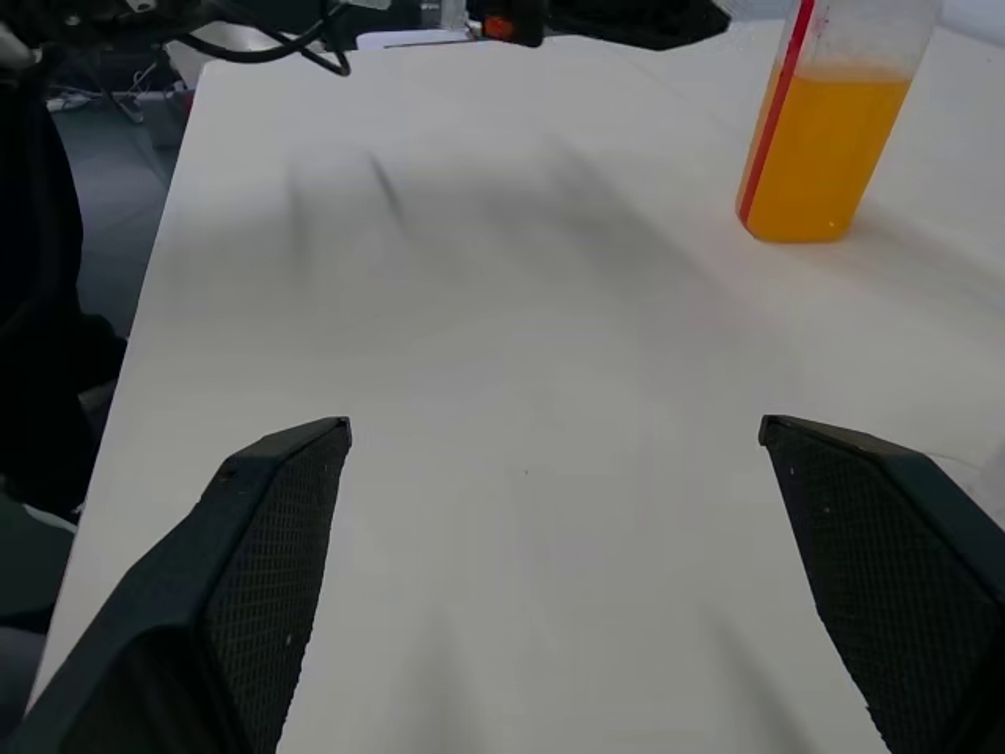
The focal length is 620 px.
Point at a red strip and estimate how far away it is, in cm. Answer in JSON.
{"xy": [796, 32], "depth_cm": 27.6}
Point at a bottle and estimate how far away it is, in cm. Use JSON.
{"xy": [850, 55], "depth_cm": 27.4}
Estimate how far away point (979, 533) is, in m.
0.064
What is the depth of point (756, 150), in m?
0.321
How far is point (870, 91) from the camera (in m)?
0.283
